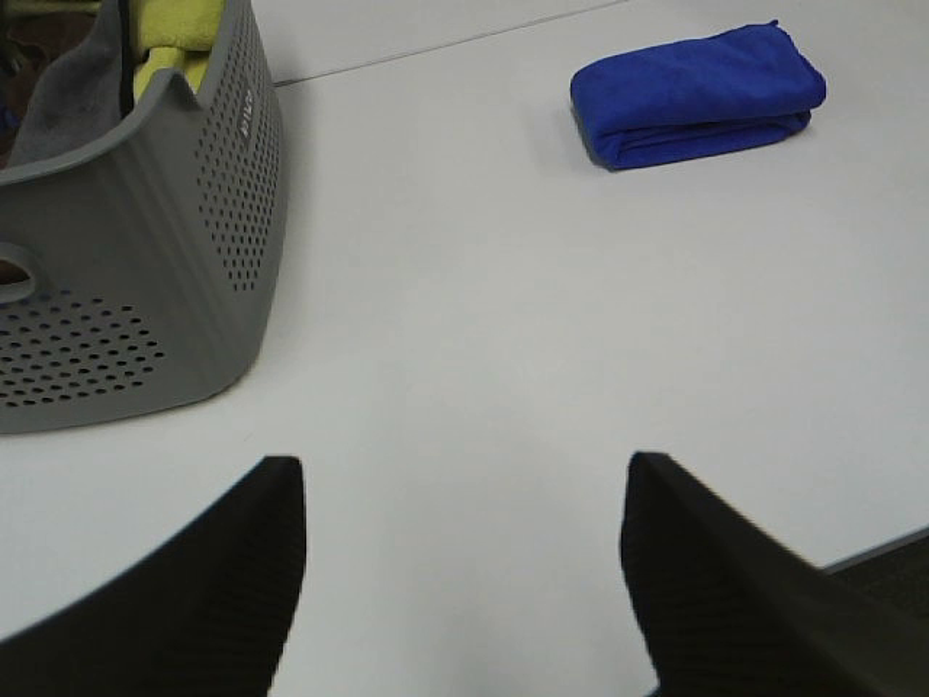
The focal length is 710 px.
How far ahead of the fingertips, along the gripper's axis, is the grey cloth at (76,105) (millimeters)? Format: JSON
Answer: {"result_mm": 375}
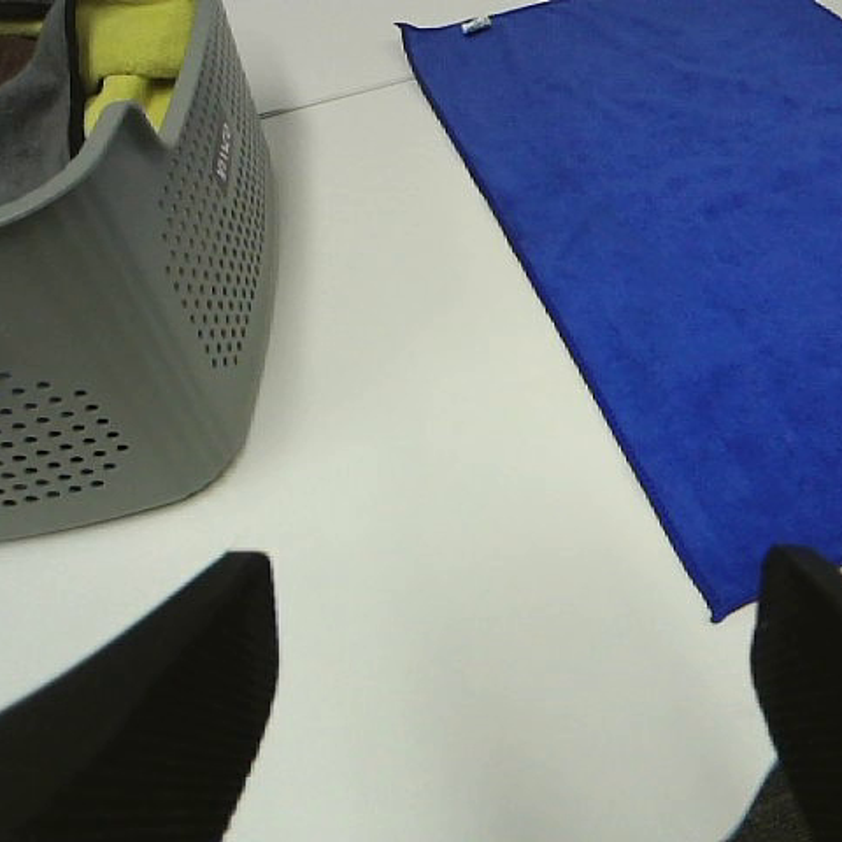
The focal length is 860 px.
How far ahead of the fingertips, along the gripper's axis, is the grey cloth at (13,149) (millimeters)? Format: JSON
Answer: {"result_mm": 368}
